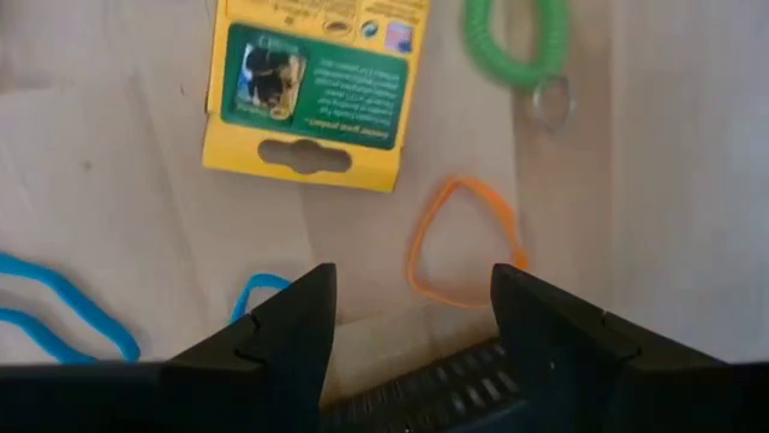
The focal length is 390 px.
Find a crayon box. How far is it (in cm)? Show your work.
Location: (315, 89)
Endpoints: (210, 78), (411, 96)
Apparent size = √((411 - 210)² + (96 - 78)²) = 202 px
Physical size ≈ 7.0 cm
Depth = focal length · physical size / apparent size = 390 · 7.0 / 202 = 13.5 cm
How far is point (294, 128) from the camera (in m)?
0.14
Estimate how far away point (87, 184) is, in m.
0.14
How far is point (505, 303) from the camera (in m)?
0.10
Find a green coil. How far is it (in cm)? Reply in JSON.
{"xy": [517, 35], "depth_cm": 15.6}
